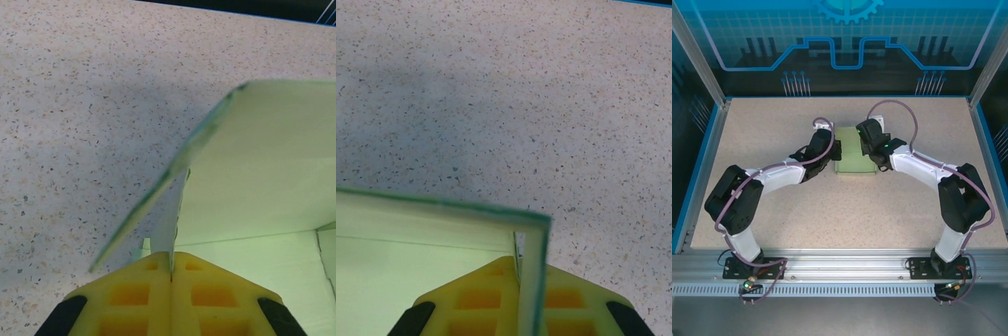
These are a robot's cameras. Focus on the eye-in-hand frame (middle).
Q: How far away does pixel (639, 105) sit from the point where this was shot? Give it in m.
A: 0.288
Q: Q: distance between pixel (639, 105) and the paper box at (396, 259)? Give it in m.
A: 0.274
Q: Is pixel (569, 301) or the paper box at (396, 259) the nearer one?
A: pixel (569, 301)
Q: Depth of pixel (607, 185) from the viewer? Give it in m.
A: 0.249
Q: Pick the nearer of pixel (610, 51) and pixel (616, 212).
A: pixel (616, 212)
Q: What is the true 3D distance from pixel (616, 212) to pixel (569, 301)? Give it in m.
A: 0.188
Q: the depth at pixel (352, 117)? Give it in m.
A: 0.259
